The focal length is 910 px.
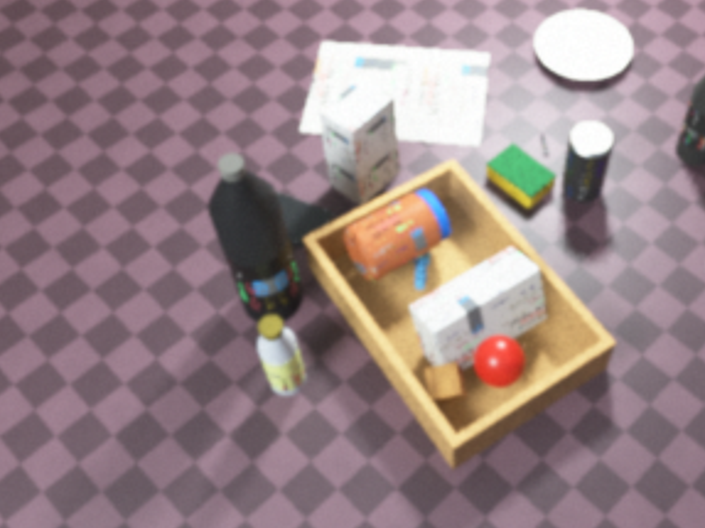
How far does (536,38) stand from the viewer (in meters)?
1.570

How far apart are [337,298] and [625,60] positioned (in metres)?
0.670

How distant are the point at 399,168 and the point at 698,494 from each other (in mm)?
661

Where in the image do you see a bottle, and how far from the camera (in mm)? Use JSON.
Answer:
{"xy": [254, 241], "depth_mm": 1155}

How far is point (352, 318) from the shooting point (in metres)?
1.280

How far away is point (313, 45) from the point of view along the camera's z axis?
1634mm

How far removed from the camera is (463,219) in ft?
4.577

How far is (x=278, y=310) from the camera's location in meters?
1.300

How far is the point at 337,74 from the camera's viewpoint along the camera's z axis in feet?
5.215

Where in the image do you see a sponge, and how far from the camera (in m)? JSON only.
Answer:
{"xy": [521, 175], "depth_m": 1.396}

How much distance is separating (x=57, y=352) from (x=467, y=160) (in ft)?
2.217

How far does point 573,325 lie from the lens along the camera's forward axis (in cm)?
124.2

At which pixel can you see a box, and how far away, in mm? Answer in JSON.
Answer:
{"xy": [359, 138], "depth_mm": 1309}

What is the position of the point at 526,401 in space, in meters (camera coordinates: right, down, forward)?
(0.223, 0.175, 1.149)

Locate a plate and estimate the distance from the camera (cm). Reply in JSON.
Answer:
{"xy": [583, 45], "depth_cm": 157.7}

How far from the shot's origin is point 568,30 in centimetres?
159.5

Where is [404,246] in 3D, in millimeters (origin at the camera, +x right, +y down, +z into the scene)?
(73, -24, 1272)
